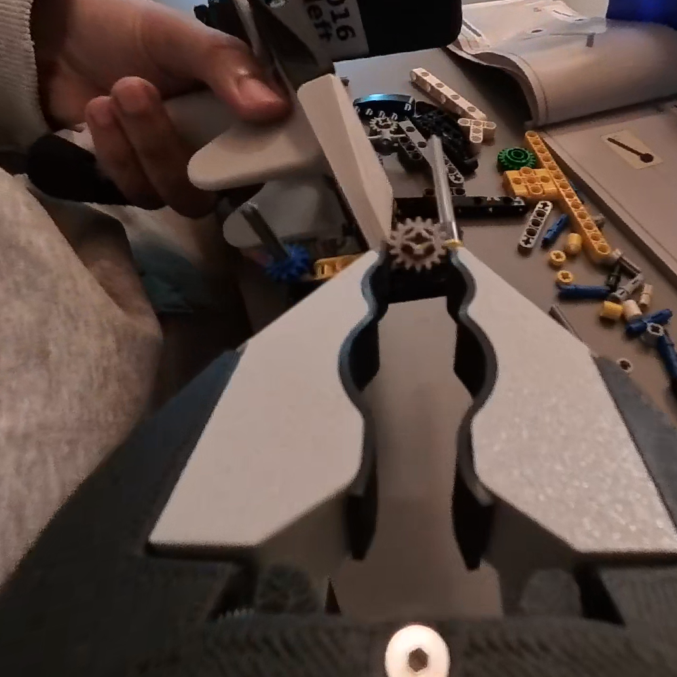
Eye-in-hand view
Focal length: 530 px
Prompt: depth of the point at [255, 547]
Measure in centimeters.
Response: 6.8cm or so.

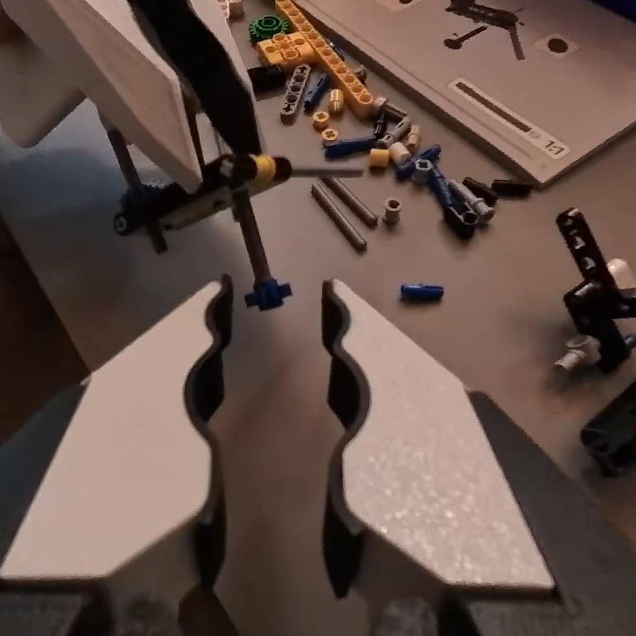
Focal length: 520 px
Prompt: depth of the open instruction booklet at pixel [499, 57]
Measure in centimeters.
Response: 27.5cm or so.

